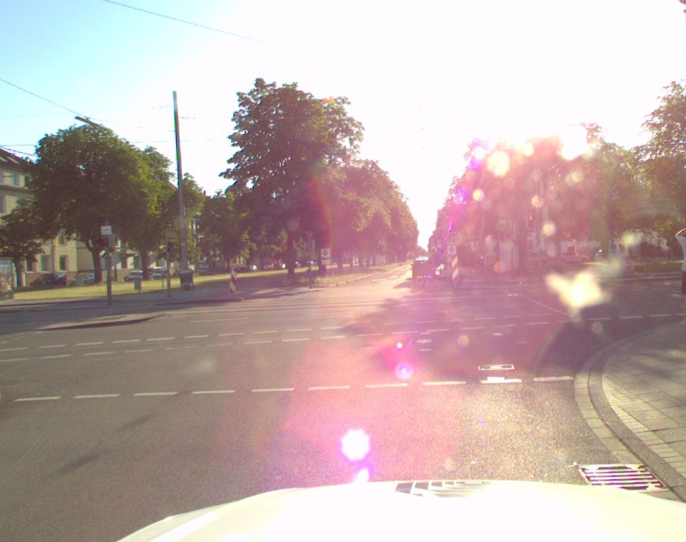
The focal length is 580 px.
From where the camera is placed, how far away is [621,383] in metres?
6.23

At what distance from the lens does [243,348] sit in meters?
10.8

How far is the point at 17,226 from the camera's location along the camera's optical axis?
173 ft

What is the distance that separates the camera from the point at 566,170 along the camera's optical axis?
3073 cm

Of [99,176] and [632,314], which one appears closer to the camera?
[632,314]

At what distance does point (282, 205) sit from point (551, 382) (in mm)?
31225

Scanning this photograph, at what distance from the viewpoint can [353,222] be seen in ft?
175

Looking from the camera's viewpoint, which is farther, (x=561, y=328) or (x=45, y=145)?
(x=45, y=145)

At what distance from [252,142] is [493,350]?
34.5 m

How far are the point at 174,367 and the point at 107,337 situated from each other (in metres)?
5.11

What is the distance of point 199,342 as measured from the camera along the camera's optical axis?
1211cm

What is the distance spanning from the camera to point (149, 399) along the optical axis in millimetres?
7124

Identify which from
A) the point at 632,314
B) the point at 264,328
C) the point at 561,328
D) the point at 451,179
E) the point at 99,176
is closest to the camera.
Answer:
the point at 561,328

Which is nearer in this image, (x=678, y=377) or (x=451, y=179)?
(x=678, y=377)

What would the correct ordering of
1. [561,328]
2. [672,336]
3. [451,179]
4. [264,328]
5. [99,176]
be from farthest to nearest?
[99,176] > [451,179] > [264,328] > [561,328] > [672,336]

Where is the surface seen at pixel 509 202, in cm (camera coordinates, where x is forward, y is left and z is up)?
(3604, -1079, 434)

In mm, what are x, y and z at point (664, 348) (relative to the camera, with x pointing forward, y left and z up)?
(7879, -4694, -1123)

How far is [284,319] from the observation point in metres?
15.3

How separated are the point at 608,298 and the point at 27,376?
13.4 m

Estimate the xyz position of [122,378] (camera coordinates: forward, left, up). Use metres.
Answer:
(8.63, 2.93, -1.46)

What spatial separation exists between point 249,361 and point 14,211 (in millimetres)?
62492

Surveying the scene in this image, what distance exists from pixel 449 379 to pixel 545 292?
12.9 meters

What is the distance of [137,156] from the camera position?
6460 cm
